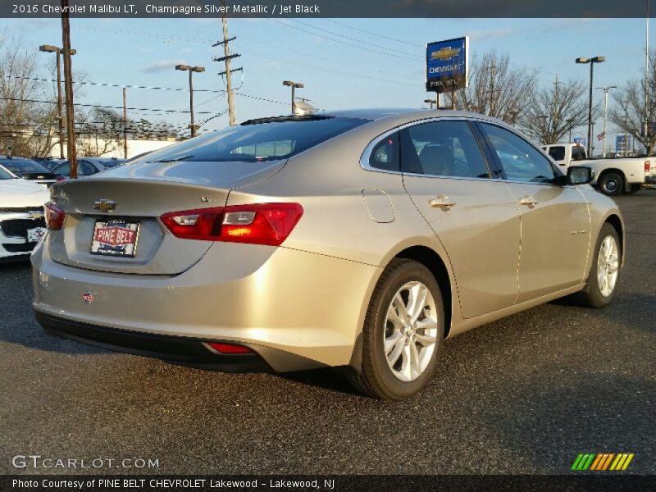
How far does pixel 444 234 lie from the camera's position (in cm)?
364

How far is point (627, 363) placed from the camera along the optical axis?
403 centimetres

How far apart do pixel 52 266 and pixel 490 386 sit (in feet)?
8.01

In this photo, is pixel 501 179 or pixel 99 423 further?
pixel 501 179

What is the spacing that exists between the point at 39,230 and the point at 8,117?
1810 inches

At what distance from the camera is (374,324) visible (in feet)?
10.5

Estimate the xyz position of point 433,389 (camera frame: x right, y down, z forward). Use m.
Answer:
(0.58, 0.79, 3.64)

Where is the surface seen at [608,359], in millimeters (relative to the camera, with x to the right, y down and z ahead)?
(1764, 714, 4117)

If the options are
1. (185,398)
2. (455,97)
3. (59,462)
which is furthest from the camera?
(455,97)

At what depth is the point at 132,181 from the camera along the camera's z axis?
3098mm

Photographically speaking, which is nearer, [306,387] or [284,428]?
[284,428]

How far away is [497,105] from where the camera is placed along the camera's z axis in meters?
37.8

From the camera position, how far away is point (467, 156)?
4.23 meters

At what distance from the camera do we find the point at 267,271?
111 inches

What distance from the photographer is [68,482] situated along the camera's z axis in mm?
2602

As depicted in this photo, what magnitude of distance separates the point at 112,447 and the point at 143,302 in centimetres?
65

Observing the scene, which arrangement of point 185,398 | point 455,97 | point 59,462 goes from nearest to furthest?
point 59,462
point 185,398
point 455,97

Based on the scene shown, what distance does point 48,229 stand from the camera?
3570 millimetres

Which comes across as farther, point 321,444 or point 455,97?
point 455,97

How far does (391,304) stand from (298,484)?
1.10m

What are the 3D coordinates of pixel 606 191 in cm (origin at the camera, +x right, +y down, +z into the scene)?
(997, -195, 2347)

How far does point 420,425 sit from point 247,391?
102 cm

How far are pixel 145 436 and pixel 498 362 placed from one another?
2.19 m
